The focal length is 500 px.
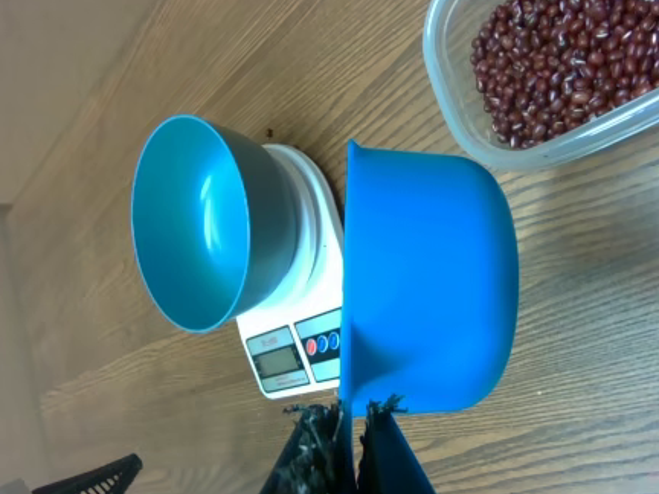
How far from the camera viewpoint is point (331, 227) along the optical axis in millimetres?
394

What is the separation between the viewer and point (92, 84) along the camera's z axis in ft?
2.338

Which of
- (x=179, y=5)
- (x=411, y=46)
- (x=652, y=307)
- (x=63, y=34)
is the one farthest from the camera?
(x=63, y=34)

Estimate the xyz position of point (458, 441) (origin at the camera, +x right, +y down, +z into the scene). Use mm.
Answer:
(94, 141, 352)

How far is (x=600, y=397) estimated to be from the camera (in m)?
0.283

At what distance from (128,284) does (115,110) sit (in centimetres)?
23.4

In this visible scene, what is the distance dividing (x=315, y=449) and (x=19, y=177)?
1.001 meters

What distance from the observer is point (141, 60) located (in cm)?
62.4

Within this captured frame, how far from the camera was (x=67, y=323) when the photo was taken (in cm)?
84.7

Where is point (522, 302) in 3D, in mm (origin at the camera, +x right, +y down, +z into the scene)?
(125, 36, 313)

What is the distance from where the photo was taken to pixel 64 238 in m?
0.833

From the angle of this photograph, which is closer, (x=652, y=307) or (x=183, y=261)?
(x=652, y=307)

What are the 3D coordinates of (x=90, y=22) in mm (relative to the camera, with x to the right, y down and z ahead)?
(-282, -267, 605)

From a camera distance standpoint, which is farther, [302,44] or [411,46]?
[302,44]

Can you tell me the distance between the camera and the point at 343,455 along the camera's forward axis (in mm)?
73

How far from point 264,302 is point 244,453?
0.209m

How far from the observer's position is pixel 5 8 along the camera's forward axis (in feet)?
1.833

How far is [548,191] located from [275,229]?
0.185m

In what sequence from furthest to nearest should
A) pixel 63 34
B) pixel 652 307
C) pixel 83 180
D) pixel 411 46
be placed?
1. pixel 83 180
2. pixel 63 34
3. pixel 411 46
4. pixel 652 307

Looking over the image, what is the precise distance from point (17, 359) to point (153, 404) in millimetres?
480

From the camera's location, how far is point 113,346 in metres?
0.733

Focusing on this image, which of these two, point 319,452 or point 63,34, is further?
point 63,34

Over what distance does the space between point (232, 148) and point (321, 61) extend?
0.131 metres
